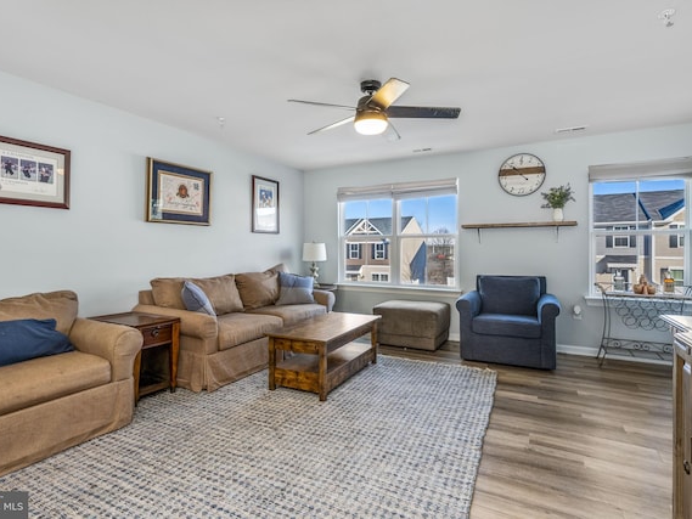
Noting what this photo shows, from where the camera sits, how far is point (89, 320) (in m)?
2.73

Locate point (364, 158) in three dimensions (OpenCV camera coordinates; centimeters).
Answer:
(25, -139, 522)

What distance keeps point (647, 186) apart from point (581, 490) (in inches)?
142

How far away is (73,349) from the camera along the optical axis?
8.32 ft

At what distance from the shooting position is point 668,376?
11.8 feet

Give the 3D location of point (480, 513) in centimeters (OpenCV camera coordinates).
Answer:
(61, 115, 173)

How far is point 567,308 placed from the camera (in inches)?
174

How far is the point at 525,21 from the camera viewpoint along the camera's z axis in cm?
211

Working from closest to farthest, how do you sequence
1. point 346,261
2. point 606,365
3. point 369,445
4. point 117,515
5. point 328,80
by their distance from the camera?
point 117,515 → point 369,445 → point 328,80 → point 606,365 → point 346,261

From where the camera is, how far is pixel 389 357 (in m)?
4.12

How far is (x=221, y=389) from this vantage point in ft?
10.3

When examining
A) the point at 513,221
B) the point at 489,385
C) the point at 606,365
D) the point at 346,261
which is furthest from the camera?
the point at 346,261

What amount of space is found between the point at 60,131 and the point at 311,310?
114 inches

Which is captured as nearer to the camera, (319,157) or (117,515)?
(117,515)

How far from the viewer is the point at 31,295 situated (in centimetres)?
263

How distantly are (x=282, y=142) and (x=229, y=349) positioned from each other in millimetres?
2454

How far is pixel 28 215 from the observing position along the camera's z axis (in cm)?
277

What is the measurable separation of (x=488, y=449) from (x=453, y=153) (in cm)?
370

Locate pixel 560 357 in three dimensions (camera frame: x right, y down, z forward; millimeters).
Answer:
(2337, 1079, 4213)

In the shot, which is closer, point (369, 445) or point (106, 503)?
point (106, 503)

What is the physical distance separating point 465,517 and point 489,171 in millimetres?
4010

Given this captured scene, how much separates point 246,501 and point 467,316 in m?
2.88
